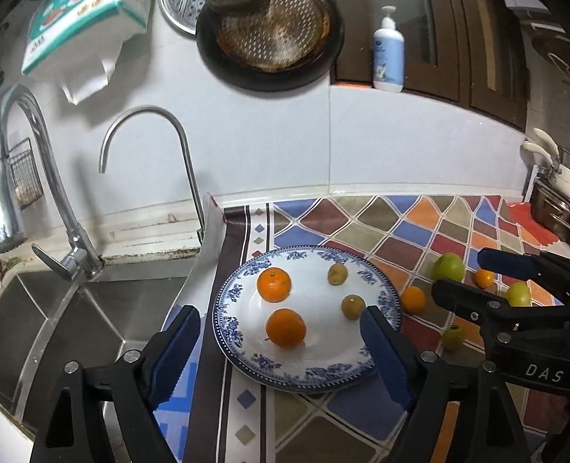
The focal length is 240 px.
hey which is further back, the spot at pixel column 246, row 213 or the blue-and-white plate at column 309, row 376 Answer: the spot at pixel column 246, row 213
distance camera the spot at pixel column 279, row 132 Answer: around 38.1 cm
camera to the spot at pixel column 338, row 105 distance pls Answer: around 36.2 cm
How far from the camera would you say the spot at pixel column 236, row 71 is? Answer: around 29.4 cm
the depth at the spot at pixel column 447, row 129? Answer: around 39.0 cm
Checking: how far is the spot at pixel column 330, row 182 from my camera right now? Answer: around 43.9 cm
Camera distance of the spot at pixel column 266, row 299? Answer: around 27.1 cm
